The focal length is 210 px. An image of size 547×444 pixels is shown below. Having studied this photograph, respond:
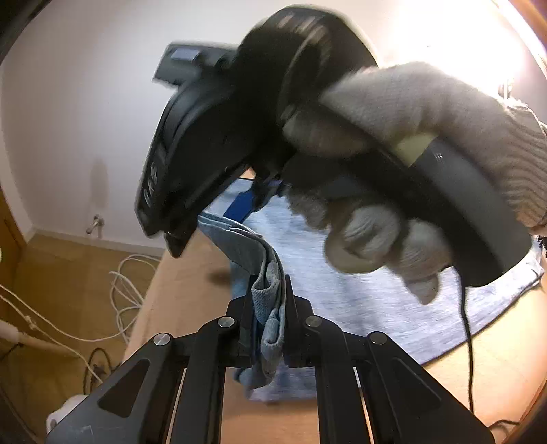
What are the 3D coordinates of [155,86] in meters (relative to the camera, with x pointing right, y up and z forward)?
(-0.251, 0.306, 0.335)

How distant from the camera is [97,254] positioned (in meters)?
0.588

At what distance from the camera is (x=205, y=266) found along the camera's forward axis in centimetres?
17.6

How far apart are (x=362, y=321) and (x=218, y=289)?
0.109 metres

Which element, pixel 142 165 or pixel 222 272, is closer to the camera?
pixel 222 272

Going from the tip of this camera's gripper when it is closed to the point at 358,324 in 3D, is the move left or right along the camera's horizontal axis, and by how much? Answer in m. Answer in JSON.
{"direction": "right", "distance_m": 0.056}

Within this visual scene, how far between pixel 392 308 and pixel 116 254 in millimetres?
802

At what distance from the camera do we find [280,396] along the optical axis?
0.280 ft

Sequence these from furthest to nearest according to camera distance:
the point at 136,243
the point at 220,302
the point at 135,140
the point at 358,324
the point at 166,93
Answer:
the point at 136,243
the point at 135,140
the point at 166,93
the point at 220,302
the point at 358,324

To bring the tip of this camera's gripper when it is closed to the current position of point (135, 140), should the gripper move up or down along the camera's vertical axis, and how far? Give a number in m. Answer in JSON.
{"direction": "up", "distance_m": 0.248}

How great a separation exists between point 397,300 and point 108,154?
0.662 metres

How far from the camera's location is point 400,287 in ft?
0.453

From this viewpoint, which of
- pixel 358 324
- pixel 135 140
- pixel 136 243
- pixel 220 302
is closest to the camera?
pixel 358 324

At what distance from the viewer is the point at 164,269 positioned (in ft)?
0.557

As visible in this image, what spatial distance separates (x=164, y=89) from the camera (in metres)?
0.344

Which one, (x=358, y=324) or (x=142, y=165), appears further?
(x=142, y=165)

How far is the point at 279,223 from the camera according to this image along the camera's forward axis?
0.582 ft

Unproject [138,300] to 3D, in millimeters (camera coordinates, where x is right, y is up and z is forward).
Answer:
(-375, -212, 486)

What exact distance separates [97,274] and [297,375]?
2.471 feet

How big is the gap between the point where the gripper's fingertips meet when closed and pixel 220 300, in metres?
0.048

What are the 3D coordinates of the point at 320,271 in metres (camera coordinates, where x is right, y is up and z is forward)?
(0.035, -0.031, 0.141)

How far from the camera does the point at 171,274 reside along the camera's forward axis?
0.166m

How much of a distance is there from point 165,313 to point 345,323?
0.423ft

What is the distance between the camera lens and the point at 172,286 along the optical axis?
0.157 meters

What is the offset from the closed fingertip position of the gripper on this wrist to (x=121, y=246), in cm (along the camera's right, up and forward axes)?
(-52.8, -3.8, 48.0)
